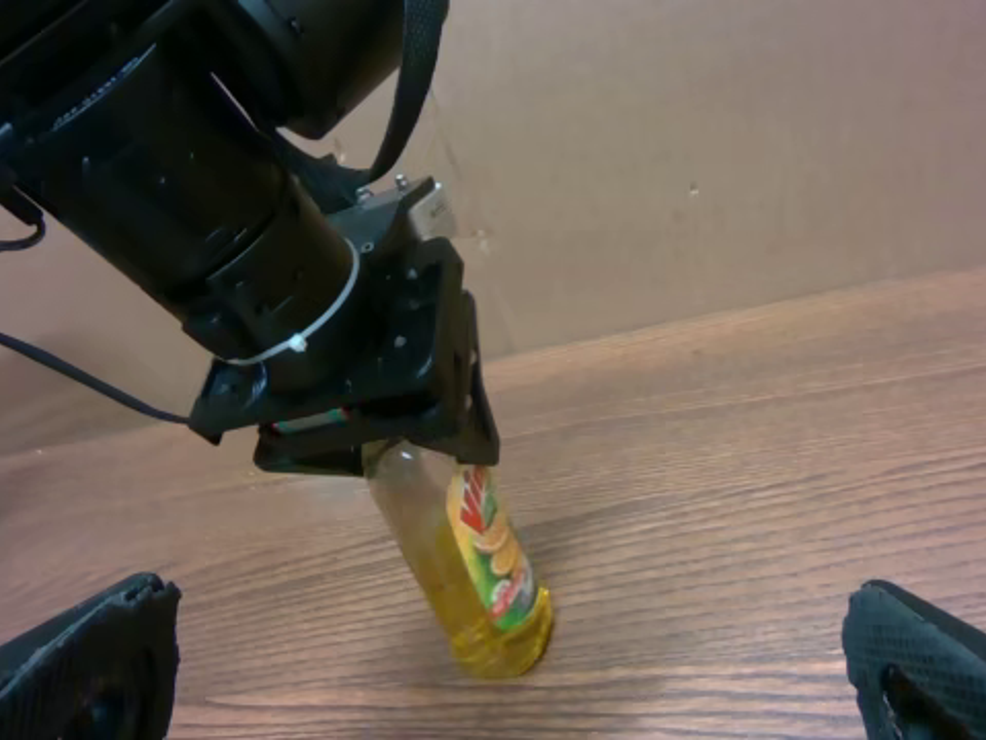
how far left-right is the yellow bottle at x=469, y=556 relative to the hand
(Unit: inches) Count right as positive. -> -1.0
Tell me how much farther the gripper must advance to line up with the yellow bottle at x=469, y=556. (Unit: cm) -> 15.7
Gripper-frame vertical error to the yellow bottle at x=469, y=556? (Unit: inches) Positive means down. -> 4.8
